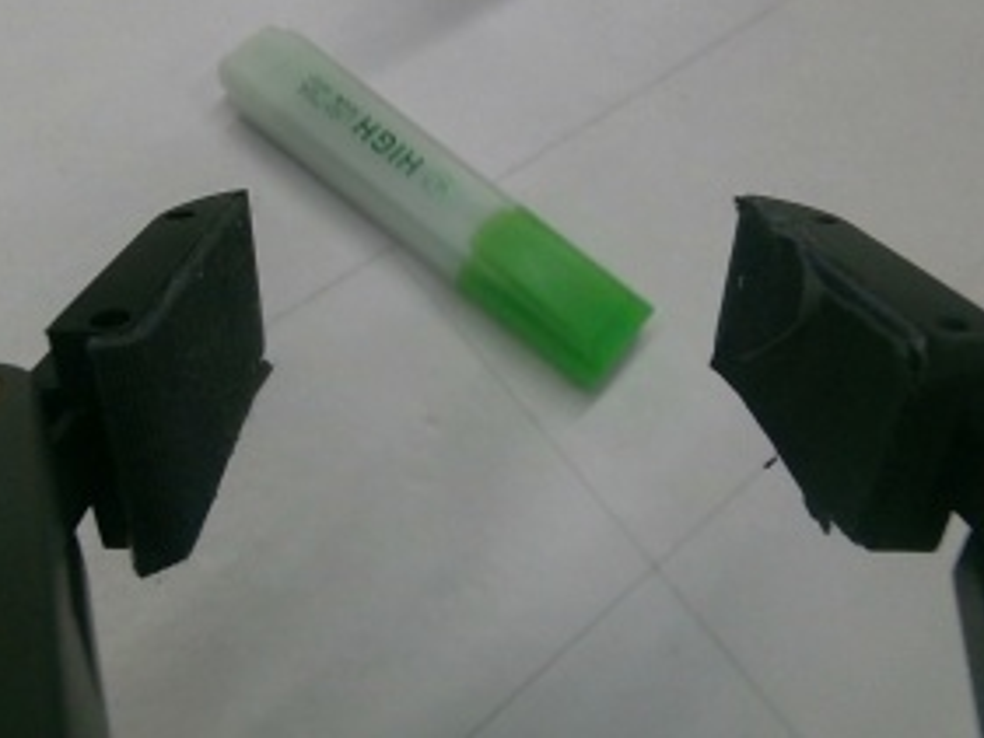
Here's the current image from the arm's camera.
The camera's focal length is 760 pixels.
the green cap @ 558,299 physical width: 0.022m
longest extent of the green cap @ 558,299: 0.041m
